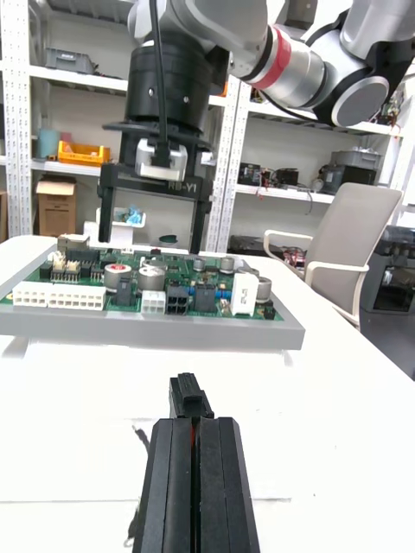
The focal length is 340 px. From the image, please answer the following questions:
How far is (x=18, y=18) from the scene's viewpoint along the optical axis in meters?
2.002

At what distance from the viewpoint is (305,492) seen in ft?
0.899

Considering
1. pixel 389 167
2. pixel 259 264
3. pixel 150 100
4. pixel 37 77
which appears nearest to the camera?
pixel 150 100

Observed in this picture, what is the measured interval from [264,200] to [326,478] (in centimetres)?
285.0

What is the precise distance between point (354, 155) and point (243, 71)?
107.59 inches

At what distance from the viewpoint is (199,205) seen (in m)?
0.359

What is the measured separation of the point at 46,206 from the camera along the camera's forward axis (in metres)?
2.421

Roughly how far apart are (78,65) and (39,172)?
0.772 meters

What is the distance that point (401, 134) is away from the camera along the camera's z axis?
2710 mm

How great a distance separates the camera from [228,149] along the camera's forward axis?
250.9cm

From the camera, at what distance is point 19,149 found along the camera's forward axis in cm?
223.8

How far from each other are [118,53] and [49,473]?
288.6 cm

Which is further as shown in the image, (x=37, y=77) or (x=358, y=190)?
(x=37, y=77)

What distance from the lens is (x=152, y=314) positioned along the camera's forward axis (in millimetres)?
204

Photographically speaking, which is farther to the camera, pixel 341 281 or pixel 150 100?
pixel 341 281

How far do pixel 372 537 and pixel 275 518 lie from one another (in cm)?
7.2

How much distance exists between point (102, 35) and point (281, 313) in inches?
113.80

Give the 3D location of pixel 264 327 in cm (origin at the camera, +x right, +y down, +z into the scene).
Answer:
(3.7, 3.2, 20.8)

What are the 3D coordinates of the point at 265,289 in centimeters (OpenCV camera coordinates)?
(4.3, 1.0, 23.9)

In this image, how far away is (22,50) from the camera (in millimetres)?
2055

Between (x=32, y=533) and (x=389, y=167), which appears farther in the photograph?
(x=389, y=167)

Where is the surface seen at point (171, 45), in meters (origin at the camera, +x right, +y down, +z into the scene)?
(-0.030, -0.207, 0.302)

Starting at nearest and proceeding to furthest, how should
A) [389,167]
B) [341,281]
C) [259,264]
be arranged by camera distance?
[259,264]
[341,281]
[389,167]
